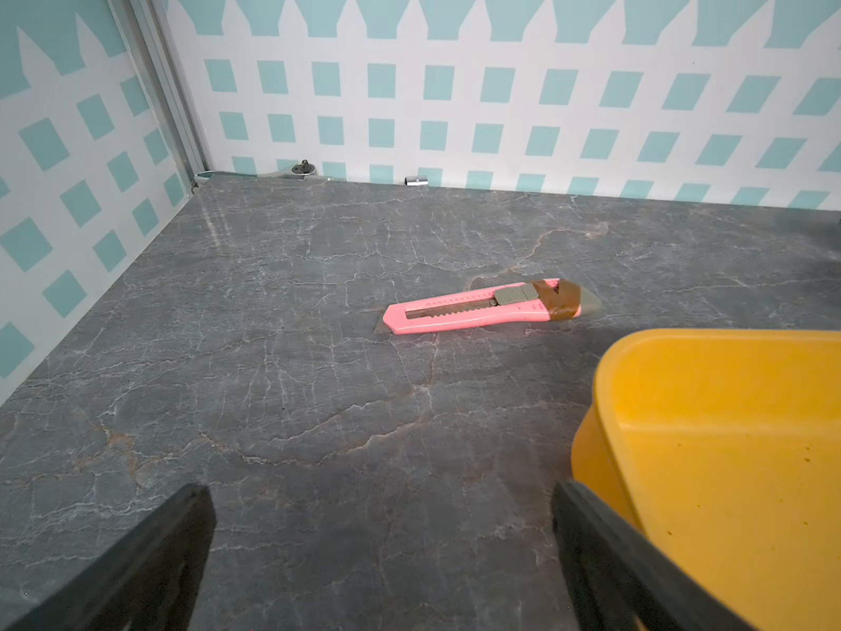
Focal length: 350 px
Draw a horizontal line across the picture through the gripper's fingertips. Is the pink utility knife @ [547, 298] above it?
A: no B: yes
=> B
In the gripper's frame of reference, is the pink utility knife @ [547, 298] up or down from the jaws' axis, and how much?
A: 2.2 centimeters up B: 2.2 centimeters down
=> B
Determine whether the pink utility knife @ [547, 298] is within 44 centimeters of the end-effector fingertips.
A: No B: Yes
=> B
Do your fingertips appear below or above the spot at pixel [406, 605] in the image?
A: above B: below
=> A
